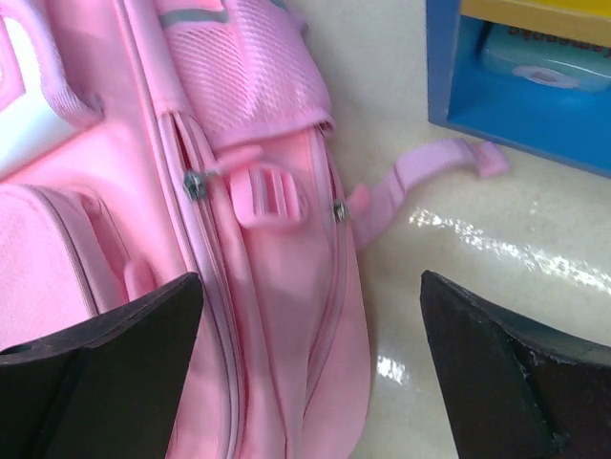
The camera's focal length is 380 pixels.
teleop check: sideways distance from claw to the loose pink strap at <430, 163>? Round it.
0.07 metres right
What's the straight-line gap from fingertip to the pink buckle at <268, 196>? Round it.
0.04 metres
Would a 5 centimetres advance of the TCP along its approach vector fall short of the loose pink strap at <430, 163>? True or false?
True
